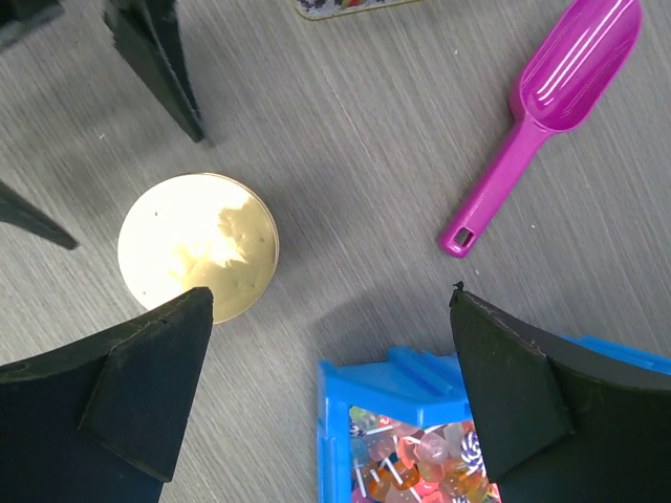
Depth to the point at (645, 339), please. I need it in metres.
0.371 metres.
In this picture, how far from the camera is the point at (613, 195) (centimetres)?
Looks like 35.9 centimetres.
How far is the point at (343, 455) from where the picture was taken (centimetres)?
Roughly 25.1 centimetres from the viewpoint.
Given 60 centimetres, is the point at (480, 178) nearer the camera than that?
yes
